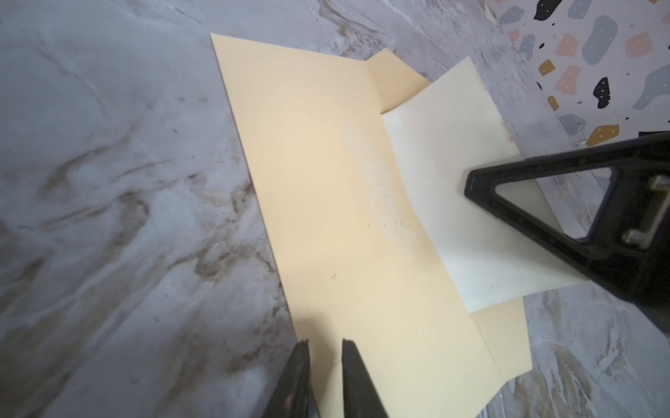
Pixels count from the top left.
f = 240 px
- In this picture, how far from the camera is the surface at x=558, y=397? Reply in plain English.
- The depth of the surface at x=558, y=397 is 16.7 cm.
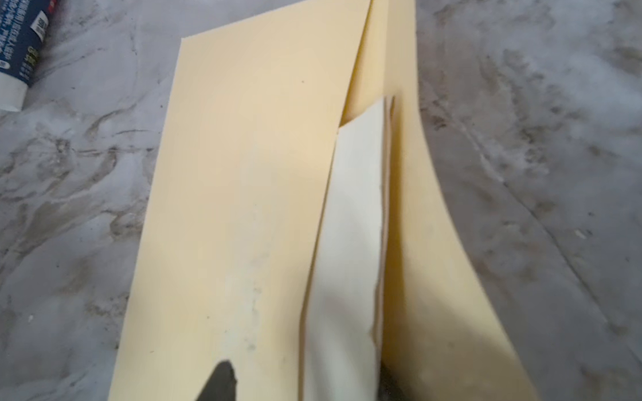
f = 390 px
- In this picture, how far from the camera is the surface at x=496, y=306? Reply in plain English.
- The depth of the surface at x=496, y=306 is 13.0 cm.
